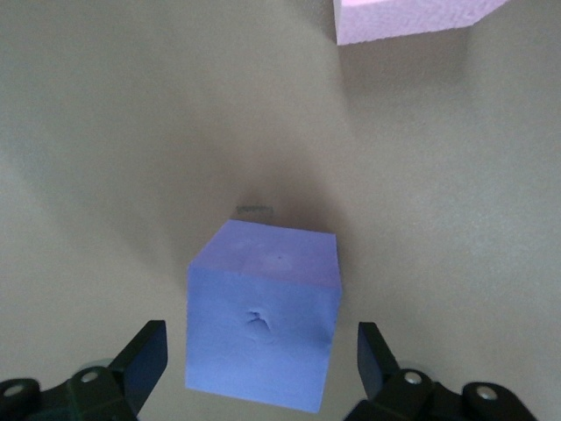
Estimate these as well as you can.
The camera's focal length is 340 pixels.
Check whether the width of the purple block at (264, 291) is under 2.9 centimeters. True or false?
False.
